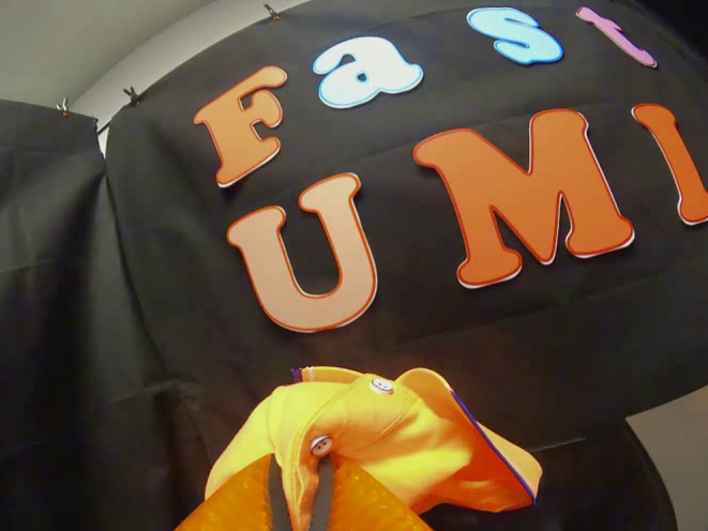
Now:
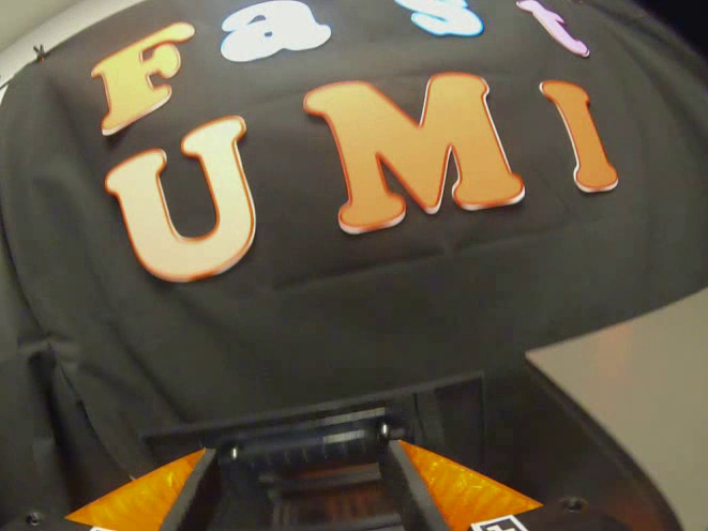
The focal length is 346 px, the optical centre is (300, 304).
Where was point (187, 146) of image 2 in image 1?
[305, 202]
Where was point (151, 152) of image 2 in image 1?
[270, 208]
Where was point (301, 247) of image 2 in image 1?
[420, 301]
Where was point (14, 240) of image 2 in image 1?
[135, 285]
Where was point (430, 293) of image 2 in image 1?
[542, 346]
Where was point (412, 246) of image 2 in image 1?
[530, 299]
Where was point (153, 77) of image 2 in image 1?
[258, 127]
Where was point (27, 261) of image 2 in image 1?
[150, 306]
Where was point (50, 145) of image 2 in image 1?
[161, 193]
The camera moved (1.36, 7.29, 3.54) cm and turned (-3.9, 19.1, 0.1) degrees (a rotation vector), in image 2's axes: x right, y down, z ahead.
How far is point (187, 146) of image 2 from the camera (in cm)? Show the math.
Same point in image 1: (305, 202)
Lens distortion: too large to triangulate
Depth ~ 58.7 cm
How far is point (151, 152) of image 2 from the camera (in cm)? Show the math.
Same point in image 1: (270, 208)
Lens distortion: too large to triangulate
Depth ~ 59.5 cm
